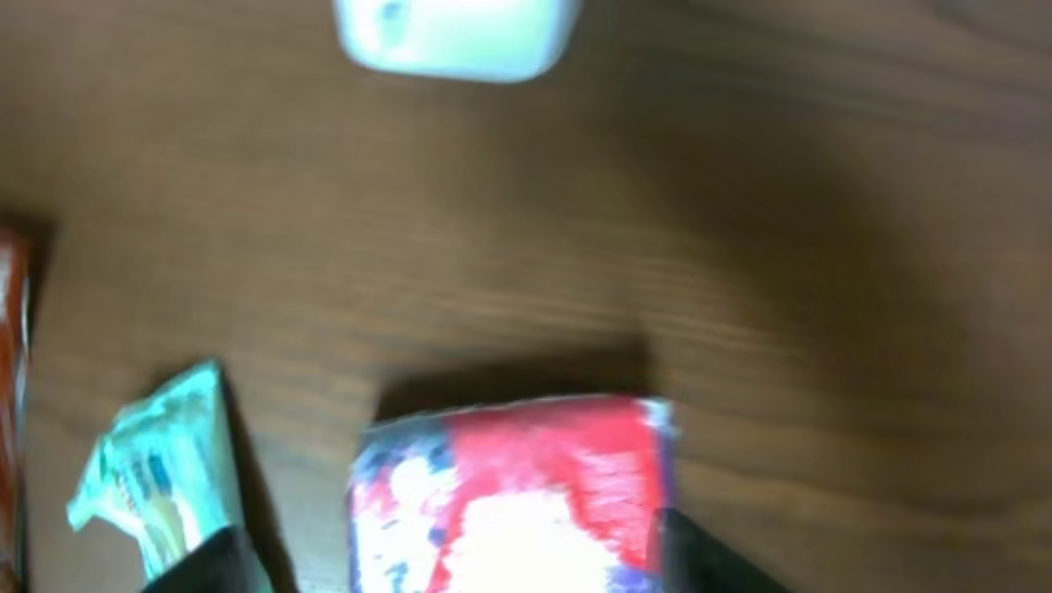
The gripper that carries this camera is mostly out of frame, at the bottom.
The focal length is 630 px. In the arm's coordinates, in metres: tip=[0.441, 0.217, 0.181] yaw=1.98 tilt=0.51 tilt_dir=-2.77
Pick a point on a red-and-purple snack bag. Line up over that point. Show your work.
Red-and-purple snack bag: at (508, 497)
Spot straight below the gripper: (430, 473)
Error right in the image ≈ 0.028 m
Error up in the image ≈ -0.009 m
Image right, in the arm's axes = (cos(yaw), sin(yaw)) = (cos(1.98), sin(1.98)) = (-0.398, 0.917)
Image up, in the arm's axes = (-sin(yaw), cos(yaw)) = (-0.917, -0.398)
Move = error right × image right + error up × image up = 0.028 × (-0.398, 0.917) + (-0.009) × (-0.917, -0.398) = (-0.003, 0.029) m
New position = tip + move = (0.441, 0.217) + (-0.003, 0.029) = (0.438, 0.246) m
Length of the move = √((-0.003)² + 0.029²) = 0.029 m
Already lined up (within 0.02 m)? 0.029 ≥ 0.02, so no
